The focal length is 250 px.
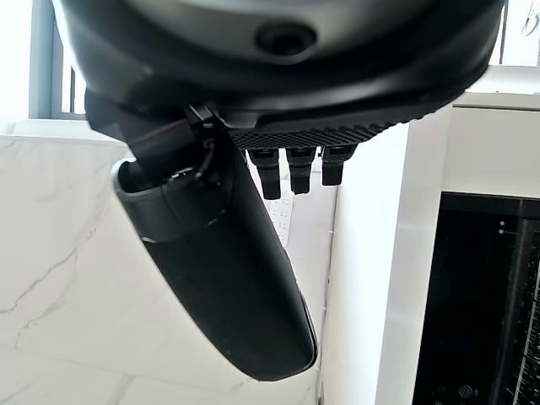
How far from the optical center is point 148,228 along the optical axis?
0.062 meters

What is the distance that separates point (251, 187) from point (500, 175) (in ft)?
1.114

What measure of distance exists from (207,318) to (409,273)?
0.873ft

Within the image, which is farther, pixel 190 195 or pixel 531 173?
pixel 531 173

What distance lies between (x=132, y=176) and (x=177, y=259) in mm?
23

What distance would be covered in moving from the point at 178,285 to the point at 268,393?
3.119 ft

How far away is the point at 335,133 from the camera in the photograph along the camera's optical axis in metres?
0.068

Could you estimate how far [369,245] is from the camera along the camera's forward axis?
0.367m

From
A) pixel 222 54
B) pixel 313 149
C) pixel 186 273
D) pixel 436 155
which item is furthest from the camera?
pixel 436 155

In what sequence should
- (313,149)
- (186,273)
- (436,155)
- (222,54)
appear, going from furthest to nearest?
(436,155), (313,149), (186,273), (222,54)

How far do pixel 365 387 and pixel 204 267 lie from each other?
35.6 cm

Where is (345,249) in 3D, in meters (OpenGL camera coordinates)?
(0.159, -0.077, -0.525)

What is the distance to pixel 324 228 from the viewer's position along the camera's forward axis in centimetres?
77.4

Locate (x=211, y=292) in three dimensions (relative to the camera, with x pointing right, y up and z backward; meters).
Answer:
(-0.015, -0.022, -0.070)

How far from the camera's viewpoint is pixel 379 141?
0.351m

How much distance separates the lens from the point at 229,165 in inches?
2.48

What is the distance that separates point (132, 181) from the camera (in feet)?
0.206

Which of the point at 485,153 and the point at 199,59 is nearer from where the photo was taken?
the point at 199,59

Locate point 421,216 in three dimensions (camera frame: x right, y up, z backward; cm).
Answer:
(16.2, -0.5, -27.1)

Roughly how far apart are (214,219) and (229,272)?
1.6cm

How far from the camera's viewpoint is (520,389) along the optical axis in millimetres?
302

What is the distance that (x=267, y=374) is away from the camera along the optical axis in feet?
0.297

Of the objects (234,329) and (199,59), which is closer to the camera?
(199,59)
